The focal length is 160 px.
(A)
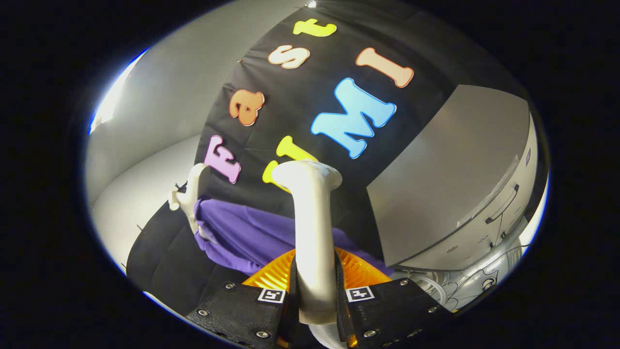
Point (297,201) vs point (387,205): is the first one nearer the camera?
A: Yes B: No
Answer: A
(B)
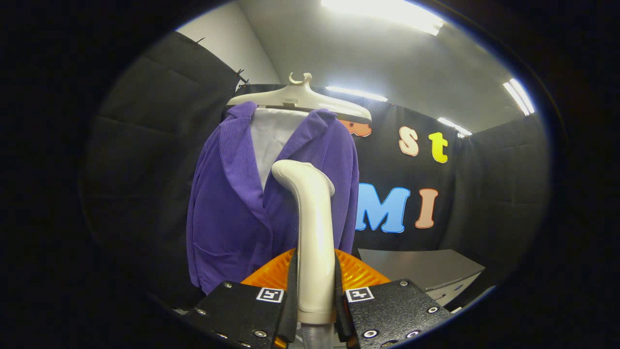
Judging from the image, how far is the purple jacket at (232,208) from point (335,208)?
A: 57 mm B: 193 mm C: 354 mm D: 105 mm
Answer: B
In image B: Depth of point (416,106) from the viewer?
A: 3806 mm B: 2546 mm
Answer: B
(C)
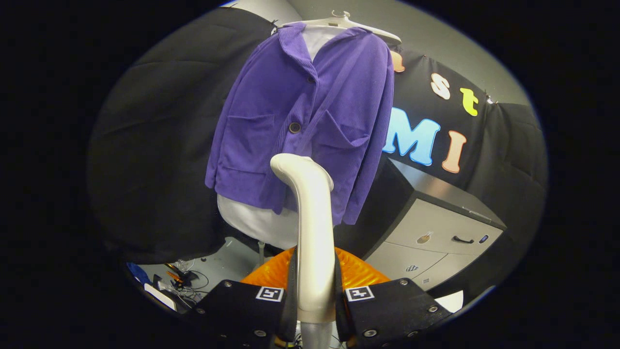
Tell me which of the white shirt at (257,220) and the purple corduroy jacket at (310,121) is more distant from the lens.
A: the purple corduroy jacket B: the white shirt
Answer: B
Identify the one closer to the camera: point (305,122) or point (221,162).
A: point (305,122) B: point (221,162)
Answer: A
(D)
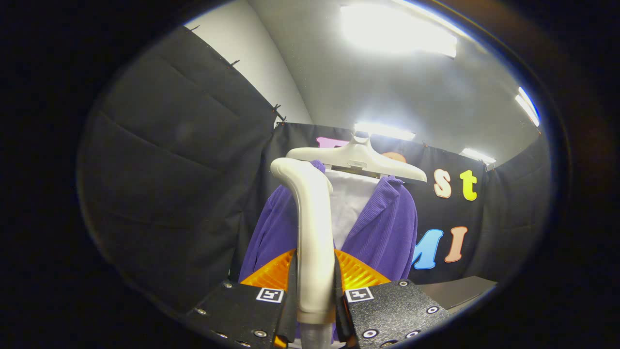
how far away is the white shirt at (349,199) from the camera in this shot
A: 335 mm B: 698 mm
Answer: A
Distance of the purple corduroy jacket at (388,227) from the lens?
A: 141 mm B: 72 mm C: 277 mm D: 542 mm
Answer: C
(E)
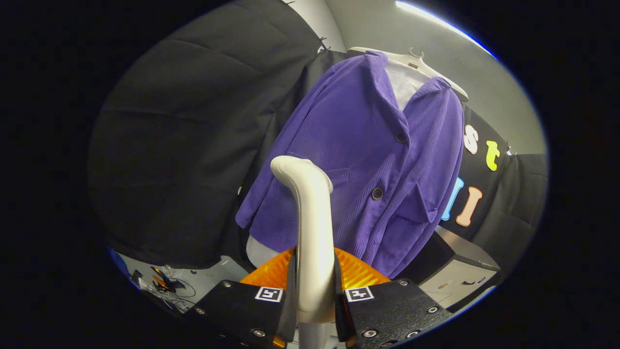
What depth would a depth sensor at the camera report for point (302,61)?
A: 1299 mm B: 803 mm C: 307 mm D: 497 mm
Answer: B
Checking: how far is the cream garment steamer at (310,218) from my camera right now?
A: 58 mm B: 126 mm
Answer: B
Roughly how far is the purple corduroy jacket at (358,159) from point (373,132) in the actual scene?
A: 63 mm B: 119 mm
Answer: A
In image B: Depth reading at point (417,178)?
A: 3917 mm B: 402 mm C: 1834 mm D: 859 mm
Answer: D
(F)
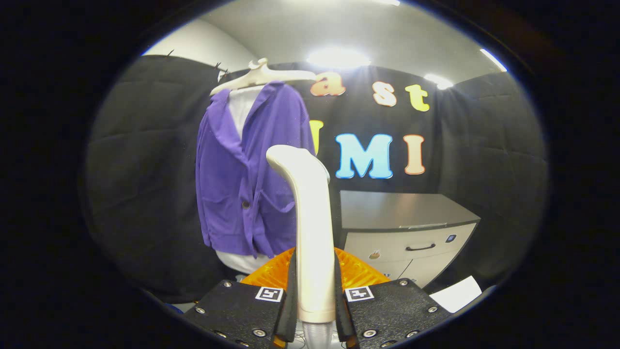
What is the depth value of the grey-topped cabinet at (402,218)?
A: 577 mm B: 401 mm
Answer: B
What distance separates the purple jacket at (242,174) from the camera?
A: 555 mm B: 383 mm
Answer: B
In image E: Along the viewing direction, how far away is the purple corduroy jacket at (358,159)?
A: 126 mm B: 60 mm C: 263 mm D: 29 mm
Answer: C
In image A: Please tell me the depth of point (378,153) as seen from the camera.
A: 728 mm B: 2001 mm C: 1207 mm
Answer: A
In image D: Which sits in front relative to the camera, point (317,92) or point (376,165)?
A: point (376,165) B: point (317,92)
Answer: A
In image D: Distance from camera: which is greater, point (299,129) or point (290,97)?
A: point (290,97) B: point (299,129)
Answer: A
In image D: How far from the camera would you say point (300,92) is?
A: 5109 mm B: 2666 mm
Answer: B
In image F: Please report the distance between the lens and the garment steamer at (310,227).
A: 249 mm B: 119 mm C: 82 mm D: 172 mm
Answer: B
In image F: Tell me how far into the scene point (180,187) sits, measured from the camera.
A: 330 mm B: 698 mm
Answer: B
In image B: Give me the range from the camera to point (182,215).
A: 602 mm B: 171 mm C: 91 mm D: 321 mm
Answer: A
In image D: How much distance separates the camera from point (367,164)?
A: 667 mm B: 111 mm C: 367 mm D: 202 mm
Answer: C
